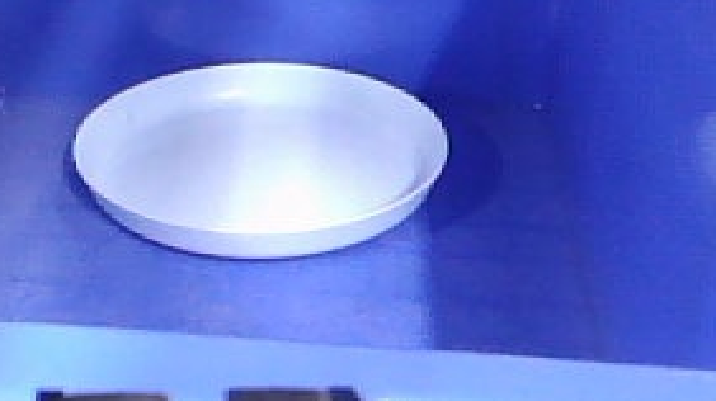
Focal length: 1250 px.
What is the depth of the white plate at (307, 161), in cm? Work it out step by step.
Physical size ≈ 17.6 cm
Endpoints: (74, 161), (445, 161)
Size in pixels = 445 − 74 = 371 px
Distance from the camera = focal length × physical size ÷ size in pixels = 1250 × 17.6 ÷ 371 = 59.3 cm
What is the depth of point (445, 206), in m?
0.58
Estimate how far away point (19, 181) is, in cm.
63.1
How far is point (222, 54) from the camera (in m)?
0.70
